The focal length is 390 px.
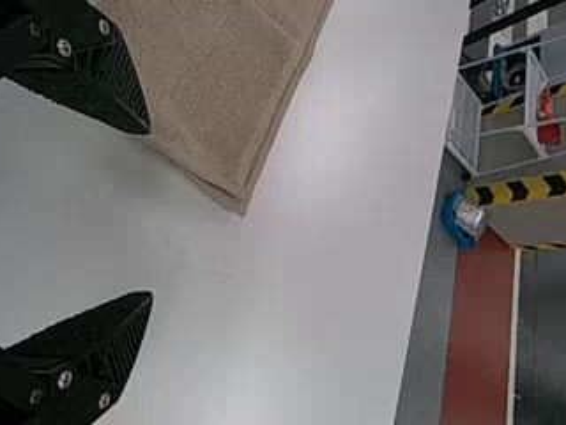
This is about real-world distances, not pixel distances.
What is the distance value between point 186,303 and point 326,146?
8.80 inches

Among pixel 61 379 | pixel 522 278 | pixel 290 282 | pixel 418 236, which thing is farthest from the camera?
pixel 522 278

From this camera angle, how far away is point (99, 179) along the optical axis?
26.3cm

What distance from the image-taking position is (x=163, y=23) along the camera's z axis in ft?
1.00

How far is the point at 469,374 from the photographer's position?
220.8 centimetres

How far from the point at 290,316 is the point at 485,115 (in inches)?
104.09

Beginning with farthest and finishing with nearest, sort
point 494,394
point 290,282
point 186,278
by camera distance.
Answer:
point 494,394 → point 290,282 → point 186,278

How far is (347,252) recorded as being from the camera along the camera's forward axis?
0.41 metres

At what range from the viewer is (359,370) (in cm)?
39.8

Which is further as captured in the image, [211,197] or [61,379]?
[211,197]

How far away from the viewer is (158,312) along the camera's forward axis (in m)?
0.27

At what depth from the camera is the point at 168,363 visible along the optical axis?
0.27 metres

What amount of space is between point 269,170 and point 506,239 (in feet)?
9.37

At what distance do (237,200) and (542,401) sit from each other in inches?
141.49

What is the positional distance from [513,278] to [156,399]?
10.264ft

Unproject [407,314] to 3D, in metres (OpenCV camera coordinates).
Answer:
(0.153, 0.125, 0.466)

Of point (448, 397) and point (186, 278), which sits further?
point (448, 397)

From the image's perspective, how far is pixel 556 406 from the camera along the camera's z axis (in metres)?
3.06

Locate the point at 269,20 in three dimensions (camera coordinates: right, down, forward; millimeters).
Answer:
(-13, -192, 381)

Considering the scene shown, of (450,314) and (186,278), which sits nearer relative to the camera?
(186,278)

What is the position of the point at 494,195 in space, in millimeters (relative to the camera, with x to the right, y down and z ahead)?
(1277, -102, 2266)

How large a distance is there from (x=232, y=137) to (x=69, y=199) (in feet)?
0.45

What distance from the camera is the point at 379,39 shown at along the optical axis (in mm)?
513
